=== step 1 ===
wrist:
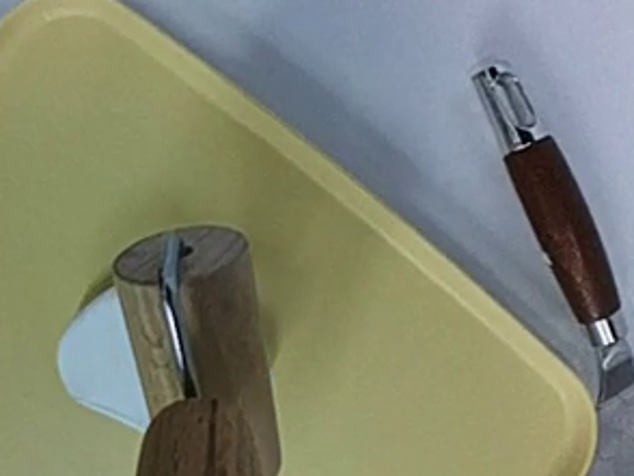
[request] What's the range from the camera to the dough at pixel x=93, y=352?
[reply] 26.8 centimeters
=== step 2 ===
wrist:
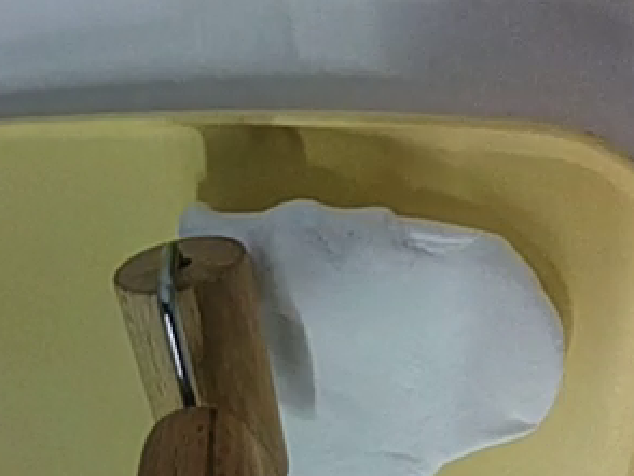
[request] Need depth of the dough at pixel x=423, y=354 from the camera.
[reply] 17.2 centimeters
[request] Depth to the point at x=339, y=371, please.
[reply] 18.3 centimeters
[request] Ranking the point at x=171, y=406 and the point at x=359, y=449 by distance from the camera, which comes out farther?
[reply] the point at x=359, y=449
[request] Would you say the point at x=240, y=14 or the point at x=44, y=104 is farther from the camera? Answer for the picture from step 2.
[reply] the point at x=44, y=104
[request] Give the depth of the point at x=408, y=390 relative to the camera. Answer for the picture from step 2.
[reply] 17.7 centimeters
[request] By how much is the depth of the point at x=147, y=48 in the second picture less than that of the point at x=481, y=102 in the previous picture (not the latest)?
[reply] 11.0 centimeters
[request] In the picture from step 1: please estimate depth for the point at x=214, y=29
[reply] 30.5 centimeters
